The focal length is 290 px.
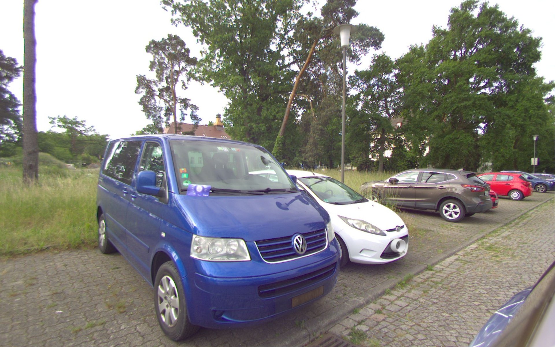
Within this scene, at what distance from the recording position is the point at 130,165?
12.8 ft

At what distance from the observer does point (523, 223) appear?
8829mm

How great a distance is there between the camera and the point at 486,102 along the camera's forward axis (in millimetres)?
39196

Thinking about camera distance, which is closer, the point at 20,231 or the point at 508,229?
the point at 20,231

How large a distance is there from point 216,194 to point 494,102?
166ft

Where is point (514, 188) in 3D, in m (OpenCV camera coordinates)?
(13.34, 0.99, 15.88)

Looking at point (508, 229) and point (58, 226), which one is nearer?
point (58, 226)

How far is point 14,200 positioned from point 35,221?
1.08 meters

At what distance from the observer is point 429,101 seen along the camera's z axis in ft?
154

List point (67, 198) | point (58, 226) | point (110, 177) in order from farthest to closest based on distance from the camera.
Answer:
point (67, 198)
point (58, 226)
point (110, 177)

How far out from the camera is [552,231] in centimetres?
722

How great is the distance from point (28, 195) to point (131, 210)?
4.73 metres

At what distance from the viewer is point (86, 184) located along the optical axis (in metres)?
6.47

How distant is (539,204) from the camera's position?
525 inches

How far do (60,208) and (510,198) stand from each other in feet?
65.8

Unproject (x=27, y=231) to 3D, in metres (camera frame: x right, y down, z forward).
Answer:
(-4.49, 1.08, 5.23)

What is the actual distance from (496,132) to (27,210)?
164 feet

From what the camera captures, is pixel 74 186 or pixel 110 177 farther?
pixel 74 186

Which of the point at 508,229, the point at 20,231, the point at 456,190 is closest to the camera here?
the point at 20,231

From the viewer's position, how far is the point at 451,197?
9.11m

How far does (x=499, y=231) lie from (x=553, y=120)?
318 ft

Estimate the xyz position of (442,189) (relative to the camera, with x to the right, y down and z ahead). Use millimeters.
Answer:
(5331, 597, 9048)

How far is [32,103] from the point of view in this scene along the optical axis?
38.3 feet
